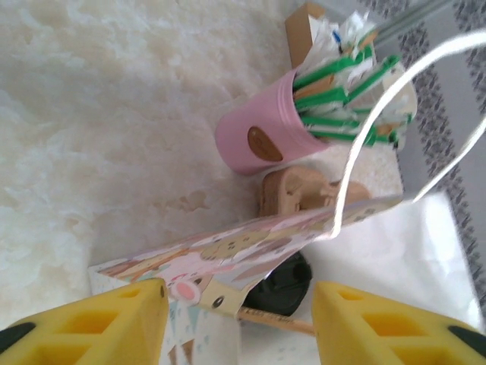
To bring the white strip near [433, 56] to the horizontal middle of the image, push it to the left.
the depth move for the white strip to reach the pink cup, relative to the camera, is farther
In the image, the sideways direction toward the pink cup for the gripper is right.
